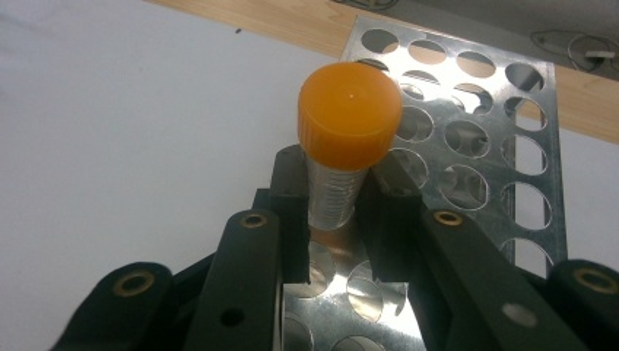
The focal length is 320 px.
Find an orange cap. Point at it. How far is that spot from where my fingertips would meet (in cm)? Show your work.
Where the fingertips would meet: pixel (334, 193), depth ≈ 11.2 cm
Orange cap: pixel (349, 95), depth ≈ 5.5 cm
Forward = object depth - fingertip depth = 5.5 - 11.2 = -5.7 cm
Right of the fingertips ≈ -0.2 cm
Down from the fingertips ≈ -2.0 cm
Total distance = sqrt(forward^2 + right^2 + down^2) = sqrt((-5.7)^2 + (-0.2)^2 + (-2.0)^2) = 6.0 cm
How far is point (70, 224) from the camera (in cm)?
17.8
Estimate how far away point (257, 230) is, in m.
0.069
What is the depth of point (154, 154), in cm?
20.3
